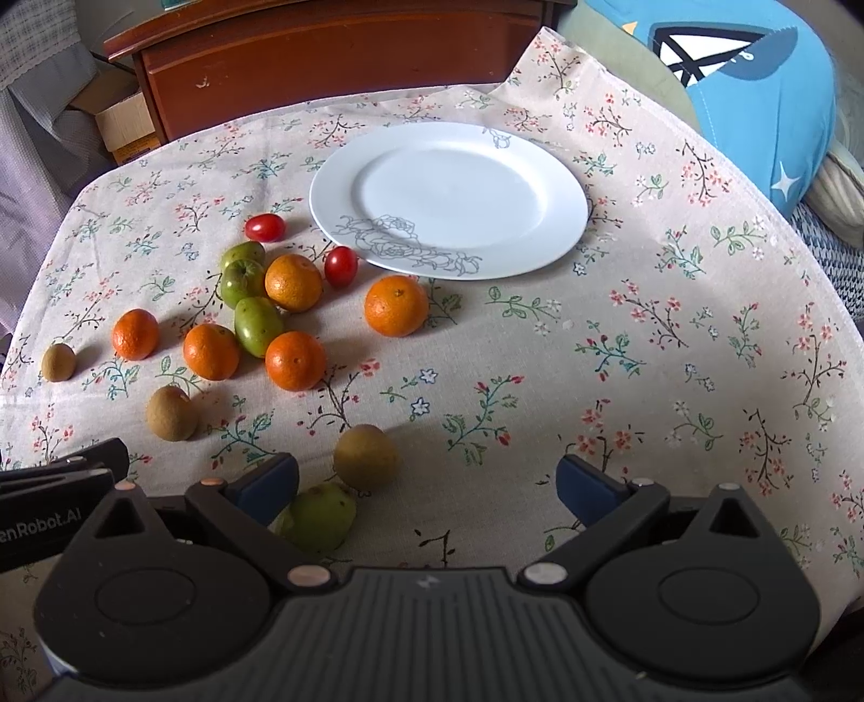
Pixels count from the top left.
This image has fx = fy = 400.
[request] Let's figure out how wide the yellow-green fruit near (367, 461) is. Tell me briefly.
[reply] Maybe 2.8 centimetres.
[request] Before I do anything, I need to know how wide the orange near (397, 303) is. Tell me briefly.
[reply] Somewhere near 3.3 centimetres.
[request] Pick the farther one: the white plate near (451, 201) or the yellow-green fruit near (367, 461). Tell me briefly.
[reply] Probably the white plate.
